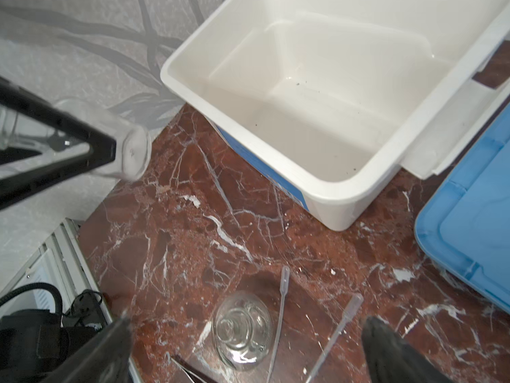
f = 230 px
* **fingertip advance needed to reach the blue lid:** 15.2 centimetres
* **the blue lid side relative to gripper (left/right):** right
